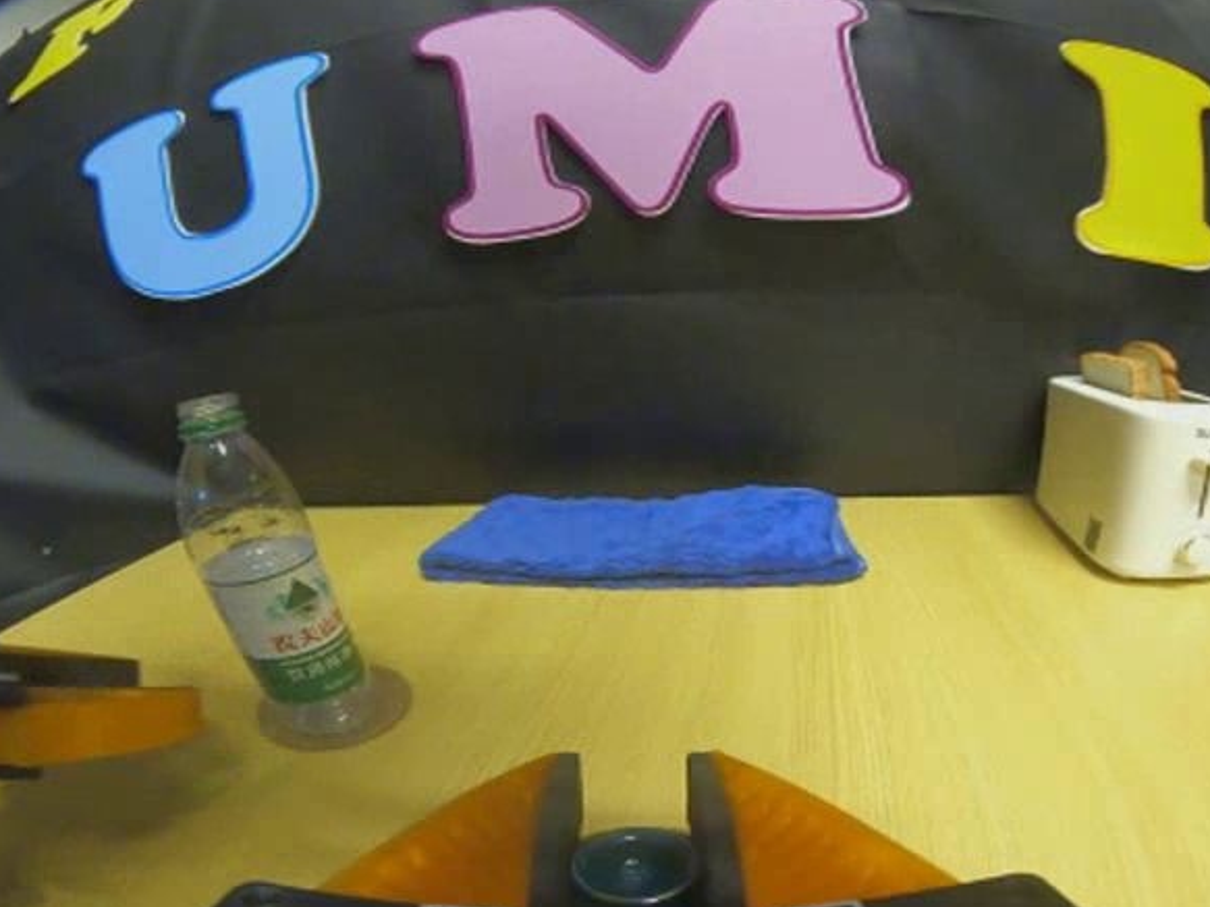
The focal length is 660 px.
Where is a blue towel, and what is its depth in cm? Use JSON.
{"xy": [739, 538], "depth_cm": 53.9}
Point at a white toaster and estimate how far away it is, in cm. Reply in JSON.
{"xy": [1146, 459], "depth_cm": 36.7}
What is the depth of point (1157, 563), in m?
0.384
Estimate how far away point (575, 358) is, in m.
0.596
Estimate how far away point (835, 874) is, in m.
0.086
